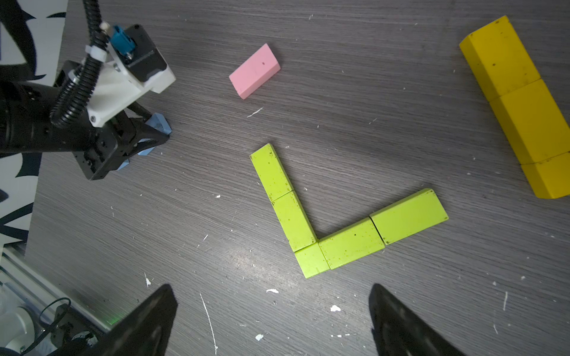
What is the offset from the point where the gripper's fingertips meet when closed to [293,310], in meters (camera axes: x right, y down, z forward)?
(0.021, 0.099, 0.149)

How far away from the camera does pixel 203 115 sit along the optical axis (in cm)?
28.7

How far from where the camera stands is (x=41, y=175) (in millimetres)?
409

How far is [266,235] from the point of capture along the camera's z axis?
255 mm

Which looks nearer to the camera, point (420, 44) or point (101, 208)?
point (420, 44)

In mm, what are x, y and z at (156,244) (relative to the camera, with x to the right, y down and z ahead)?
(-188, 95, 312)

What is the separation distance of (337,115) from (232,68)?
0.155 meters

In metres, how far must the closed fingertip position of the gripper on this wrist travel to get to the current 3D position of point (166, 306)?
0.049

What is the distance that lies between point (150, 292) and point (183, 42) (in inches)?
14.28

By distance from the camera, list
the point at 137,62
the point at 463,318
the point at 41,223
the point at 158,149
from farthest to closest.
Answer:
the point at 41,223 → the point at 158,149 → the point at 463,318 → the point at 137,62

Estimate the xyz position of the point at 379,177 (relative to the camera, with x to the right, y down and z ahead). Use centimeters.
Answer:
(11.2, -0.2, 21.6)

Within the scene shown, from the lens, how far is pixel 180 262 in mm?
297

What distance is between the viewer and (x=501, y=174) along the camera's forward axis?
18.5cm

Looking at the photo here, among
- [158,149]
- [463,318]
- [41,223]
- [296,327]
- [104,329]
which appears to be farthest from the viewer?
[41,223]

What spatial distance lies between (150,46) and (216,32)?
0.459ft

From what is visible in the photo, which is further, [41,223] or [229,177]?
[41,223]

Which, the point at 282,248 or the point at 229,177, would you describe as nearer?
the point at 282,248

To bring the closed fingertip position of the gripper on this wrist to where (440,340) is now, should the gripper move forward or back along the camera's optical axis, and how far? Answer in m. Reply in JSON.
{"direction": "back", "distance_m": 0.034}

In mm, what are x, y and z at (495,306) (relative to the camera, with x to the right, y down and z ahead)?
(204, 110, 185)

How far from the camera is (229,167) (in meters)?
0.273

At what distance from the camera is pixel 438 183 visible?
200 mm

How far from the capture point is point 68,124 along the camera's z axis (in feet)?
0.540

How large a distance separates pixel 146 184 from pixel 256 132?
0.665ft

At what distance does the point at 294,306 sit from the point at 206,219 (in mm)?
158

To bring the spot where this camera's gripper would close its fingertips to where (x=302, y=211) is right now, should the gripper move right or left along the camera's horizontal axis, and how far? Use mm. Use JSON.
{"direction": "right", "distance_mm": 29}

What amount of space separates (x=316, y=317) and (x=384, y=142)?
203mm

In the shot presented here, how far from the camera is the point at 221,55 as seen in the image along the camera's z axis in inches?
10.98
